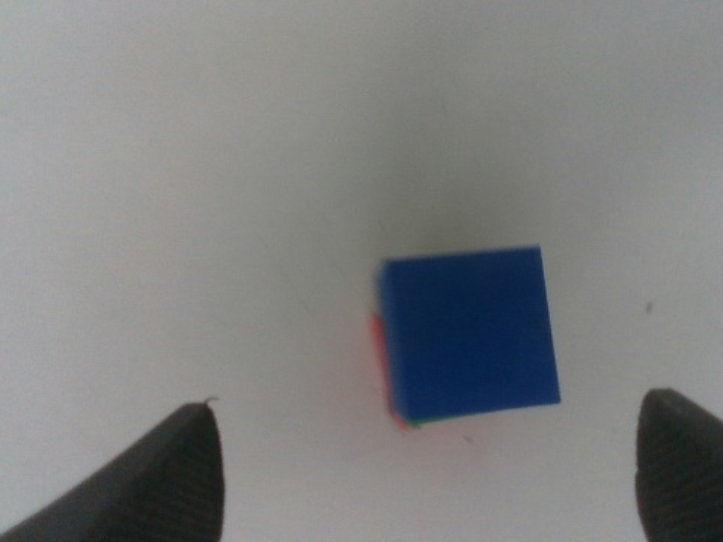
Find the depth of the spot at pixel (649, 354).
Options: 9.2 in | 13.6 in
13.6 in
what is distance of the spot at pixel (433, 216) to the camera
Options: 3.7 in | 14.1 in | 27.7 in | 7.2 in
14.1 in
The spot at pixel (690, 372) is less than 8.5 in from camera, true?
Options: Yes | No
No
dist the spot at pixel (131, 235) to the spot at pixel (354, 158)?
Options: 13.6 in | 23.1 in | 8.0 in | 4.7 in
4.7 in
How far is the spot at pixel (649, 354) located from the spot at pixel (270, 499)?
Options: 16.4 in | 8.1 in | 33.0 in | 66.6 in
8.1 in
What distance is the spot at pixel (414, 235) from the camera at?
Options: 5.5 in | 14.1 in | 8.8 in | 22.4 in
14.1 in
